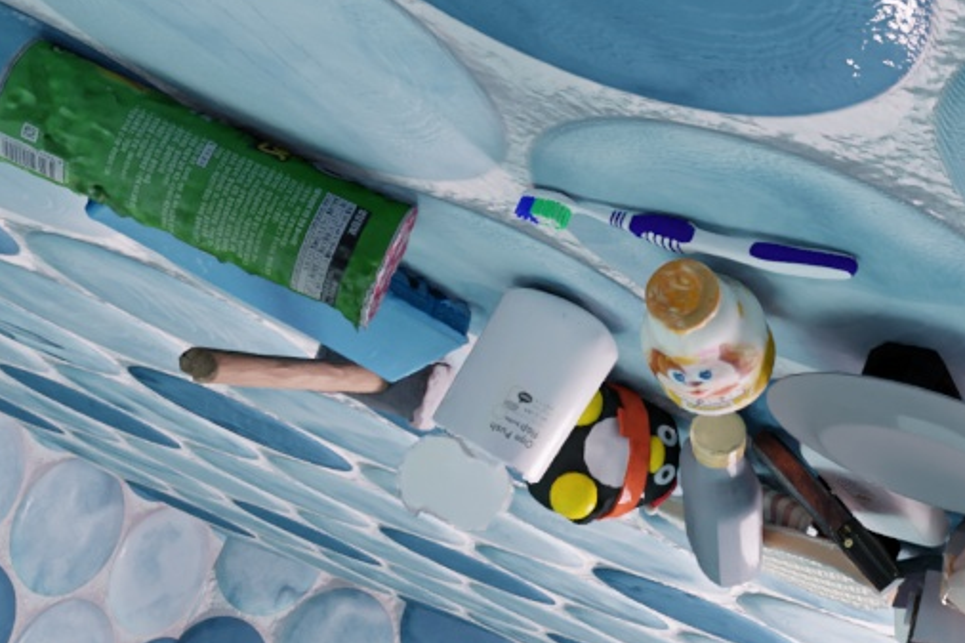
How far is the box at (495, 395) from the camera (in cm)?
104.6
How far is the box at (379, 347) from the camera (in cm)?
110.9
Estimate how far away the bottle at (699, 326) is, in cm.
85.8
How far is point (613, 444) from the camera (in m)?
1.117
